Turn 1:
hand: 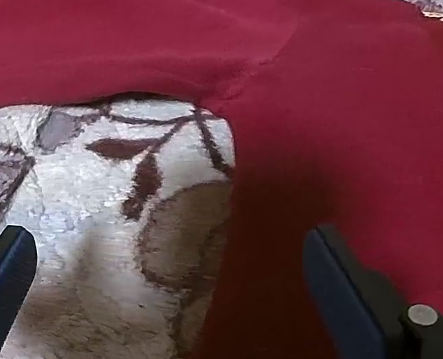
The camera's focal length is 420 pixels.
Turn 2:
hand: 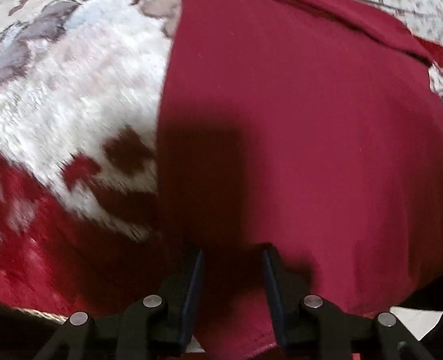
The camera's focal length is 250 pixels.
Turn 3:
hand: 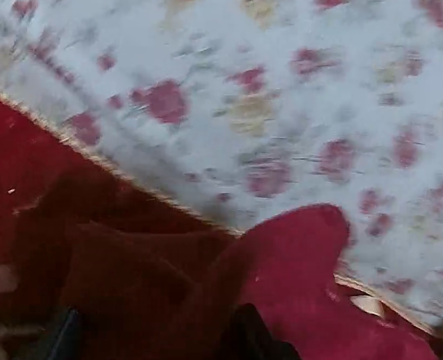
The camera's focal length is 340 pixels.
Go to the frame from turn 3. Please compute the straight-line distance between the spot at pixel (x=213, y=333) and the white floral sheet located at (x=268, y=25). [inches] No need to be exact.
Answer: 6
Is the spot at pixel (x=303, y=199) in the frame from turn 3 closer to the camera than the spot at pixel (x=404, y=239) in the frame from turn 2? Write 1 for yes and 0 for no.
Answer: 0
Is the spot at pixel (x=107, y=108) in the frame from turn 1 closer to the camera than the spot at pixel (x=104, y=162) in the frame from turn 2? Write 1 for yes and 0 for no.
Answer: 0
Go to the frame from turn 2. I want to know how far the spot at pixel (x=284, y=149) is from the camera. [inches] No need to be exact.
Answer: 5
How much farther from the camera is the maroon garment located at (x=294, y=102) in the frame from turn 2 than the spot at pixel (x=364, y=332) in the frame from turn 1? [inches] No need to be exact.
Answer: 3
